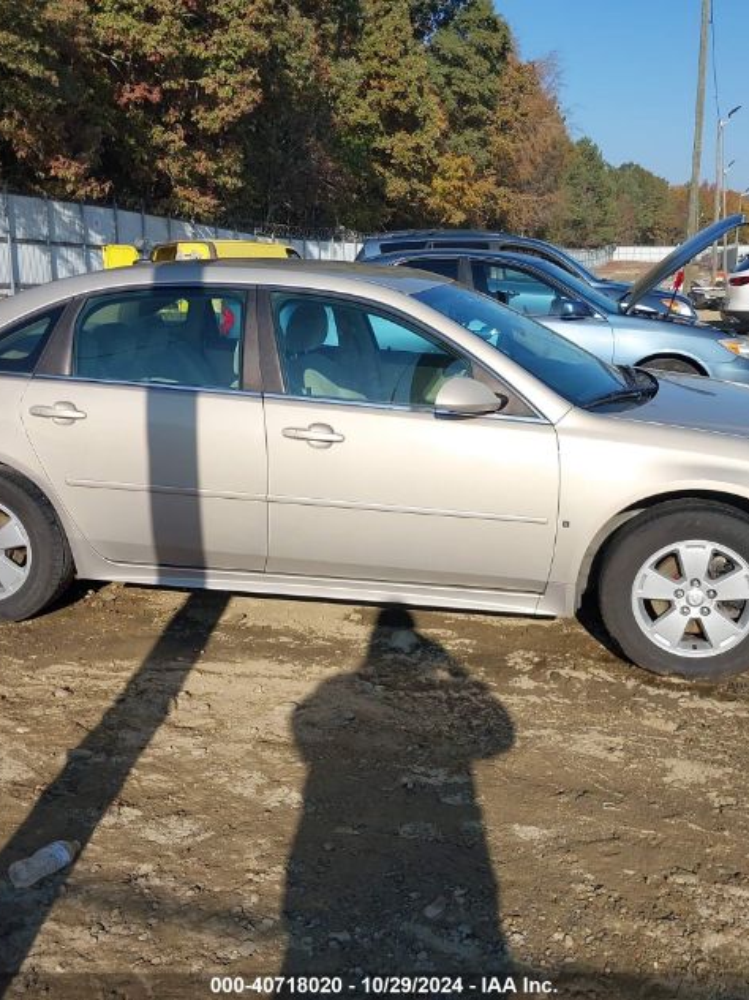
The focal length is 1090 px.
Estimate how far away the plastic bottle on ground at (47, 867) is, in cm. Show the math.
Edge pixels: (9, 882), (78, 845)
Physical size ≈ 22.1 cm
Size in the image = √((78 - 9)² + (882 - 845)²) = 78 px
Depth = focal length × physical size / size in the image = 1090 × 22.1 / 78 = 308.8 cm
